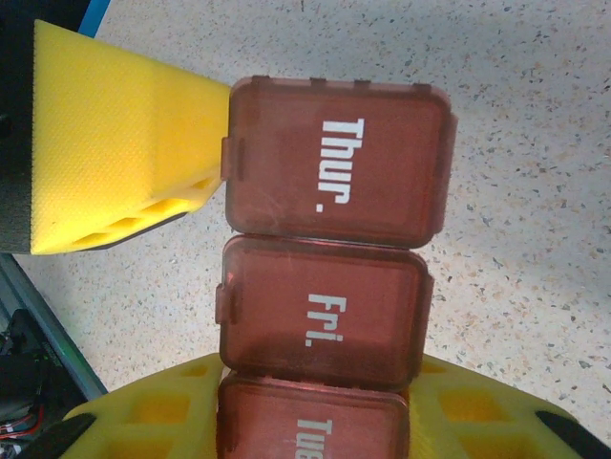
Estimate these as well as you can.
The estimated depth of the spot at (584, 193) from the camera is 186 millimetres.
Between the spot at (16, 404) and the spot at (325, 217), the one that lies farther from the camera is the spot at (16, 404).
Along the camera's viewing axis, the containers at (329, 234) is 69 millimetres out.
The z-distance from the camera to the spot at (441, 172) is 66 millimetres.
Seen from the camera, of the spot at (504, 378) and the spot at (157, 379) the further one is the spot at (504, 378).
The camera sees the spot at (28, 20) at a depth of 76 millimetres.
